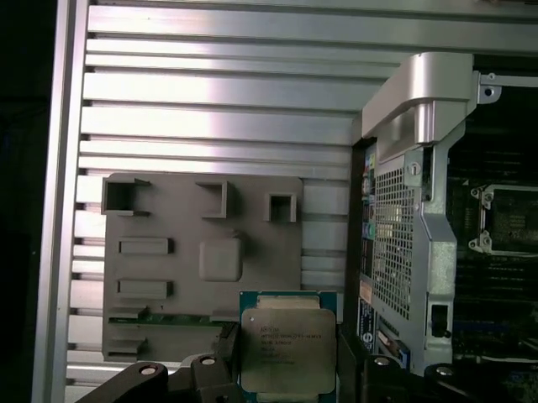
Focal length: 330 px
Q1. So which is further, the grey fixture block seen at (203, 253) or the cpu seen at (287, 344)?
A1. the grey fixture block

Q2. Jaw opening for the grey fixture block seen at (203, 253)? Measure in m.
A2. approx. 0.029 m

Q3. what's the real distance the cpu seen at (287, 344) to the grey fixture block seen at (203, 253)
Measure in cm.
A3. approx. 10.1 cm

